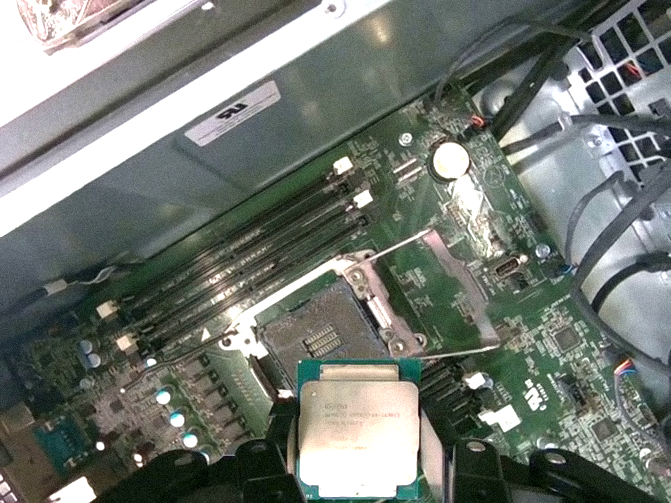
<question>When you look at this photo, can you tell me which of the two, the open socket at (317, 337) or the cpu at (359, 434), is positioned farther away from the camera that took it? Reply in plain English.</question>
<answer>Ranking the open socket at (317, 337) and the cpu at (359, 434) by depth, the farther comes out as the open socket.</answer>
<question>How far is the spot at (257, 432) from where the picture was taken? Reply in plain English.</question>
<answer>The estimated depth of the spot at (257, 432) from the camera is 24 cm.</answer>
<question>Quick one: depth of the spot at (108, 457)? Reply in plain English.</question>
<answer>The spot at (108, 457) sits 23 cm from the camera.</answer>
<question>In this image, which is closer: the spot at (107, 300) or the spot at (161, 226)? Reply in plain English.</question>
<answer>Out of the spot at (107, 300) and the spot at (161, 226), closest to the camera is the spot at (161, 226).</answer>
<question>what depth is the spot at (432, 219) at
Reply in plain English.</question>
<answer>In camera coordinates, the spot at (432, 219) has a depth of 24 cm.</answer>
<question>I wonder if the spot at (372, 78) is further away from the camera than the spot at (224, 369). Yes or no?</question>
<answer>no</answer>
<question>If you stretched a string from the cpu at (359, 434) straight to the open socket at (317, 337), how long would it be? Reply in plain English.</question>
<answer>The distance separating the cpu at (359, 434) and the open socket at (317, 337) is roughly 9 cm.</answer>
